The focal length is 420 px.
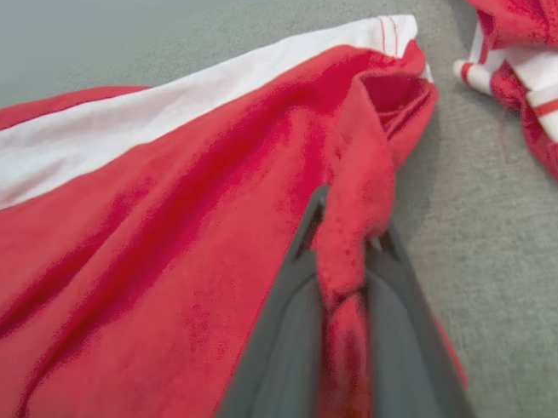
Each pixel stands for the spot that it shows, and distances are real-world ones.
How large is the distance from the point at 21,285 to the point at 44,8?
2.176 ft

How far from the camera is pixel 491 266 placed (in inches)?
4.45

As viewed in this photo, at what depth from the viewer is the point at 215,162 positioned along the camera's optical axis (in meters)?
0.142

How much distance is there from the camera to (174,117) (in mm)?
180

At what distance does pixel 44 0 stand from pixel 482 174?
0.729 meters

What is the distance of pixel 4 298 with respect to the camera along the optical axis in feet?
0.499

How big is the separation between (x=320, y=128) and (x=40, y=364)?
0.109 meters

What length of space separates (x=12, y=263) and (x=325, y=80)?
0.129 meters

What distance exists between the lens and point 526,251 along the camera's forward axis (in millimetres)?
111

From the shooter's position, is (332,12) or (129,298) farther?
(332,12)

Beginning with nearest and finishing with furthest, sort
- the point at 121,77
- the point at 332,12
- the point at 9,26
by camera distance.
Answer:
the point at 332,12 → the point at 121,77 → the point at 9,26

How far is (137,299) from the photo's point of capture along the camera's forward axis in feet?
0.457

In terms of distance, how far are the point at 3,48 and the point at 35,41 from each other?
0.202 ft

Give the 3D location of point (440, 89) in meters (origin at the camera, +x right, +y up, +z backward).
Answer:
(0.065, 0.049, -0.158)

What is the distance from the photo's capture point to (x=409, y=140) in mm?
122

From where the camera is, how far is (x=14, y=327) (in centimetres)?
15.1

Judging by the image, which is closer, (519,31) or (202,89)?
(519,31)

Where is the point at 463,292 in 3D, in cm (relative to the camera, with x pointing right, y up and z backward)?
(5.2, -2.4, -11.3)

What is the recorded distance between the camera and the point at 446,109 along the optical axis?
15.1 centimetres

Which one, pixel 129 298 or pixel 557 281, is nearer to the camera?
pixel 557 281

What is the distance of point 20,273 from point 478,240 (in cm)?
15.1

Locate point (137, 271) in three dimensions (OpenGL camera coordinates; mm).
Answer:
(-43, -19, -141)

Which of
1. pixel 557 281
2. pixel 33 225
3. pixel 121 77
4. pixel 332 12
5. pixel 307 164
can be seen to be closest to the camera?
pixel 557 281
